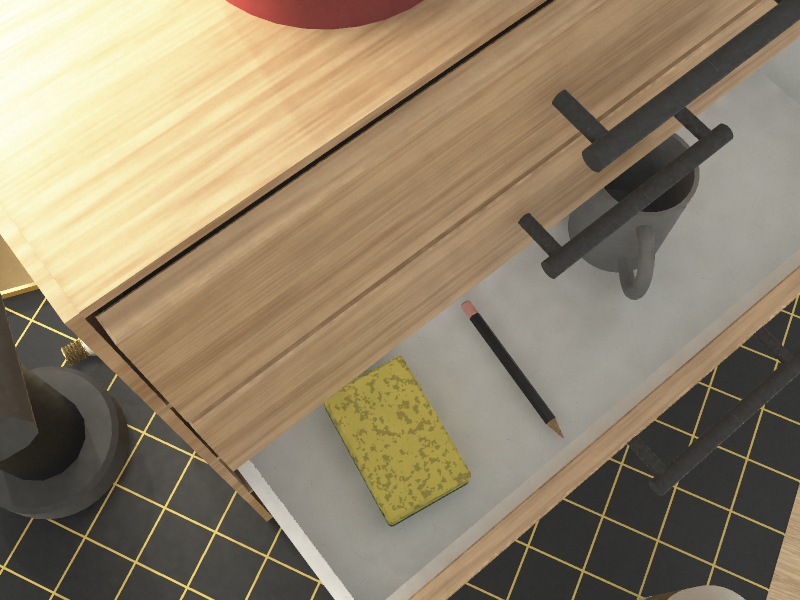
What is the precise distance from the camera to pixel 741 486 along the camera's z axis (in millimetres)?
699

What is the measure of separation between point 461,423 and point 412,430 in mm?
42

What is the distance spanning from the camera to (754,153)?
66.9 cm

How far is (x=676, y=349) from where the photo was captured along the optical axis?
61.4cm

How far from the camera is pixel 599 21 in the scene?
1.099ft

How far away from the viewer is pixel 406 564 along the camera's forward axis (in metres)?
0.56

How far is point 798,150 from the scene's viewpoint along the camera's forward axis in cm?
67.0

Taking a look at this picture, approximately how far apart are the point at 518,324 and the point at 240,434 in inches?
9.85

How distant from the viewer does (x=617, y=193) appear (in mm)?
652

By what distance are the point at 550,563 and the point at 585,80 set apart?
421 millimetres

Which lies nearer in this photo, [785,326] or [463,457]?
[463,457]

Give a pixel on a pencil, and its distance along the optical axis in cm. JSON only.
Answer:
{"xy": [511, 366], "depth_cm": 60.1}

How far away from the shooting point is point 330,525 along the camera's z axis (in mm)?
571

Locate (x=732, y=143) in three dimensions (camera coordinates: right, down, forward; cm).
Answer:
(24.8, -11.7, 67.2)

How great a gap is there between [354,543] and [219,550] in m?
0.16

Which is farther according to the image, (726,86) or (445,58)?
(726,86)

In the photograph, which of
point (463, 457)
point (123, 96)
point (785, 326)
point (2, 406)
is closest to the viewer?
point (123, 96)

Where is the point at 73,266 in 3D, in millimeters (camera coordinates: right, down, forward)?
(-100, -10, 277)
